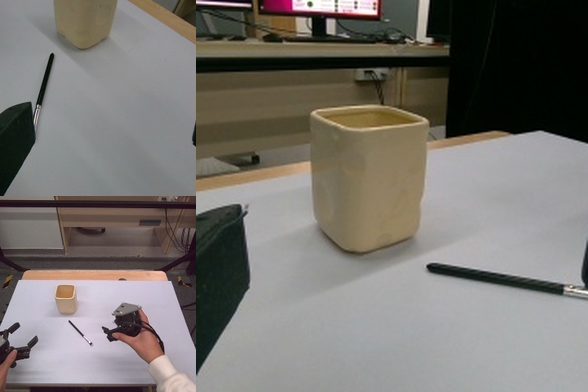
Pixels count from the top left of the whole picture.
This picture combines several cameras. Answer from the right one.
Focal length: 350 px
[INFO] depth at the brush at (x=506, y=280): 0.269 m
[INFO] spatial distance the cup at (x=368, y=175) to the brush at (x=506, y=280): 0.132 m
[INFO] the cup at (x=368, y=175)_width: 0.094 m
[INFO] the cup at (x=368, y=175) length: 0.135 m
